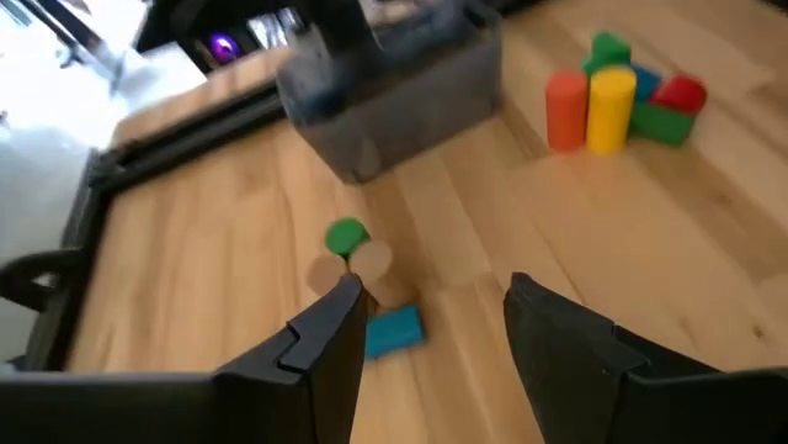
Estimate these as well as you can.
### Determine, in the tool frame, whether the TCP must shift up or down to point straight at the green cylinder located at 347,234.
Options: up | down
down

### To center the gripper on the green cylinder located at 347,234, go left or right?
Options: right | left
left

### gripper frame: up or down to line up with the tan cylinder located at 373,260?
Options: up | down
down

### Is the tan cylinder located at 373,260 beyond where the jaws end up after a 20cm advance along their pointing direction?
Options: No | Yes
No

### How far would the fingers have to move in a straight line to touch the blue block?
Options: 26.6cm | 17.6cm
17.6cm

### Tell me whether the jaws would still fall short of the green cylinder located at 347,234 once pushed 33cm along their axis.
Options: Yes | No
No

